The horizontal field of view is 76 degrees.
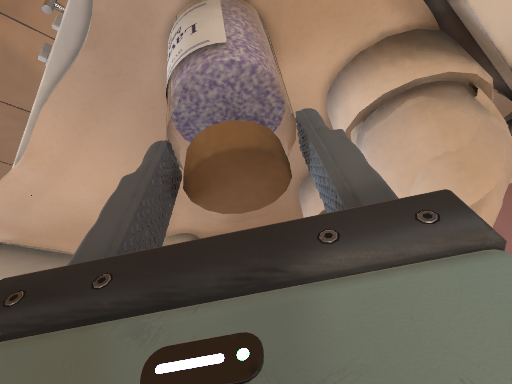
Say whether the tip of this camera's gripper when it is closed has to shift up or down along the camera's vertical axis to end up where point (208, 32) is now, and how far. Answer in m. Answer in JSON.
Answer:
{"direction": "up", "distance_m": 0.057}

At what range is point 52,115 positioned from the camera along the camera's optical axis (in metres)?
0.251

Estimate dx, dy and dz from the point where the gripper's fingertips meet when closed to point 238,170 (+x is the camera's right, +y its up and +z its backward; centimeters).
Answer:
(0.3, -1.7, 3.9)

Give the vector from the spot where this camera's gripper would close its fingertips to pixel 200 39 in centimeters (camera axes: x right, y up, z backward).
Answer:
(-1.8, 5.2, 1.5)

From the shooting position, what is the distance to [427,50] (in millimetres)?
213

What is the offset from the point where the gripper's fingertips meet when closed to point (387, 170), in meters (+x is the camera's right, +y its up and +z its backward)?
(0.091, -0.013, -0.018)

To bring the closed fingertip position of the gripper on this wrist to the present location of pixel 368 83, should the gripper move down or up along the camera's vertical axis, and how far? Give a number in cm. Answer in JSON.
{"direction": "up", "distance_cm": 4.7}

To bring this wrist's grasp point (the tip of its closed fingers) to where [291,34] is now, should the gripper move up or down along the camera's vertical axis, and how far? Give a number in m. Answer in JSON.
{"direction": "up", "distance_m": 0.083}

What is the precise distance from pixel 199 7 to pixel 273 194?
0.118 meters

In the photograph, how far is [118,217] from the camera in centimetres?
11.6

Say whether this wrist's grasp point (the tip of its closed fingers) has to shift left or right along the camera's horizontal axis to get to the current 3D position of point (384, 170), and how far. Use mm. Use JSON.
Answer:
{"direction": "right", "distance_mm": 90}

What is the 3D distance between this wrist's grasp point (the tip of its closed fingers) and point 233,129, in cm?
4.4

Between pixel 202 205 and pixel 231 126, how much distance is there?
0.143 feet

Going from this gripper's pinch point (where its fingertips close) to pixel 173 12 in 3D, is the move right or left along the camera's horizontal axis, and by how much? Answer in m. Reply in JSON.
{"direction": "left", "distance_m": 0.041}

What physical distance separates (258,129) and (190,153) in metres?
0.032

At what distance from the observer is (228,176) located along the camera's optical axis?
0.483ft

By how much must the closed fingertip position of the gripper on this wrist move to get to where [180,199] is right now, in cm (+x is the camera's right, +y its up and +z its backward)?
(-7.2, -3.4, -17.8)

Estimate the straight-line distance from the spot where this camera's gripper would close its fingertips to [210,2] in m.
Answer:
0.085

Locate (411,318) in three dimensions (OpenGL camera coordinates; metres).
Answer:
(0.023, -0.019, -0.049)

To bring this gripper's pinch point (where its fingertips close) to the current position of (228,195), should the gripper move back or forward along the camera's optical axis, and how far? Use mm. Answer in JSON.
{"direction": "back", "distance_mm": 25}
